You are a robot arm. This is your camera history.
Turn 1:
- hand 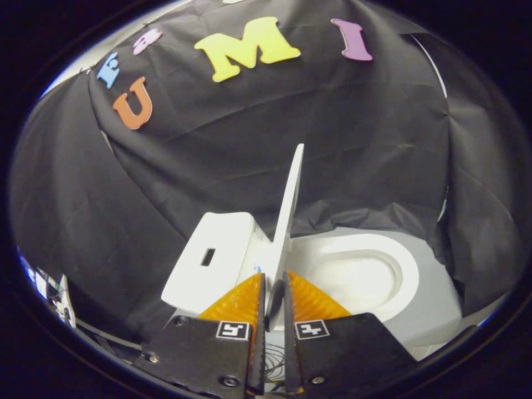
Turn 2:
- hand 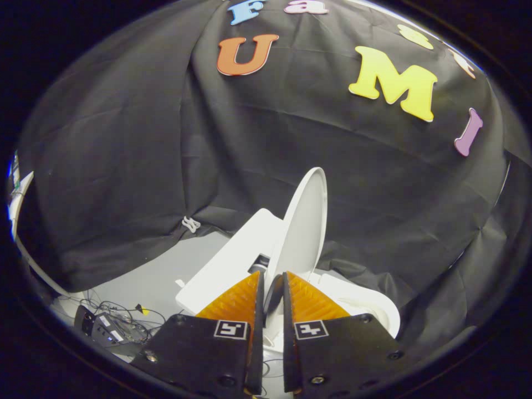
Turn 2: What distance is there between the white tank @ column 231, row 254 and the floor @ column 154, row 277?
83.7 cm
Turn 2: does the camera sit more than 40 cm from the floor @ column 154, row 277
yes
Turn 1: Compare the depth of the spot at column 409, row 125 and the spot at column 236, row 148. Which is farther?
the spot at column 236, row 148
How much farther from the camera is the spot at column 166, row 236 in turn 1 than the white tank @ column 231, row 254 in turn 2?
89.4 cm
